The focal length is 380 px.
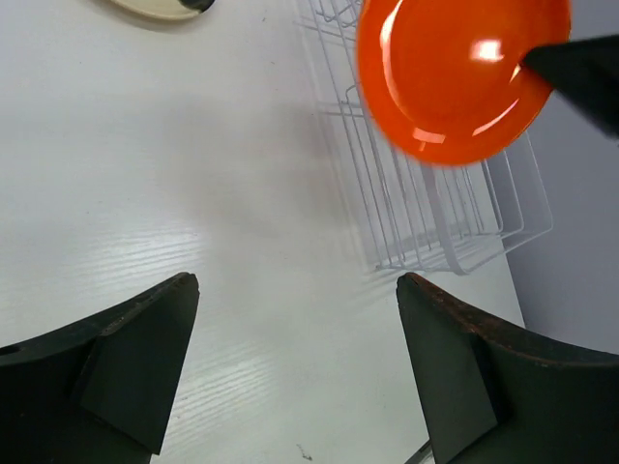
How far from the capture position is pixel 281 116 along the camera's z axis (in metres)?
0.39

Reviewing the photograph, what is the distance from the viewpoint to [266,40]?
396 millimetres

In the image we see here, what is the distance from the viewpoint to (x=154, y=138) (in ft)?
0.96

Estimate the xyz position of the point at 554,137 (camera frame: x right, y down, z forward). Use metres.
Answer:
(0.431, -0.177, 0.665)

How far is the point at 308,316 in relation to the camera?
359 millimetres

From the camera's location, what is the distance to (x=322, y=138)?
0.42 meters

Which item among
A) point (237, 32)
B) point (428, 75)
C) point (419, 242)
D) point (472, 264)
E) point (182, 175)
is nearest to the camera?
point (428, 75)

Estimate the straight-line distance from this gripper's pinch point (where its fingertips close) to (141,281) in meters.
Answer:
0.16

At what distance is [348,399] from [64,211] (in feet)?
0.96

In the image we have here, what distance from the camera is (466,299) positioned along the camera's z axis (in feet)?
1.86

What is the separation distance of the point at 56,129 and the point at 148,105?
0.227 feet

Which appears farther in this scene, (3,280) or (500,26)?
(500,26)

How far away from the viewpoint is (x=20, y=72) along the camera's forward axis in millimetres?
242

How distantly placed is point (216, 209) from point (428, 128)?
0.18 meters

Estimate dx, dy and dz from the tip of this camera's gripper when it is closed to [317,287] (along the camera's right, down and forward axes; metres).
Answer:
(0.011, 0.033, 0.225)

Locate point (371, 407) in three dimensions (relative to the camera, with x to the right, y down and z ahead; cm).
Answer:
(6.2, 17.6, 39.1)

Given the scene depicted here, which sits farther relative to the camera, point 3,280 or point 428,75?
point 428,75

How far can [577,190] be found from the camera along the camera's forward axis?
64.9cm

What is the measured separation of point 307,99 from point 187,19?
142 millimetres

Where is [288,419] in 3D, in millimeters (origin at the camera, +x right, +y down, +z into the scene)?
(-20, 155, 322)

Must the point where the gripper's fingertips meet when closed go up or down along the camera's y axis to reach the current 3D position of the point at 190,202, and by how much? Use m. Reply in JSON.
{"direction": "up", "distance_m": 0.044}

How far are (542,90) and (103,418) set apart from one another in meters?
0.31

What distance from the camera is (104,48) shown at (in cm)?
28.1

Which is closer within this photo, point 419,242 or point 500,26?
point 500,26

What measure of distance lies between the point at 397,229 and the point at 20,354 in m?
0.44

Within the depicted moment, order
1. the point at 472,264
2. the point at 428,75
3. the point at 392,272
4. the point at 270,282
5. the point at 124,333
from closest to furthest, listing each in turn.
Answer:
the point at 124,333 < the point at 428,75 < the point at 270,282 < the point at 392,272 < the point at 472,264

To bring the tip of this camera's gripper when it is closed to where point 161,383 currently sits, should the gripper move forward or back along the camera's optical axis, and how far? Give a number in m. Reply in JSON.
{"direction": "back", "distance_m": 0.035}
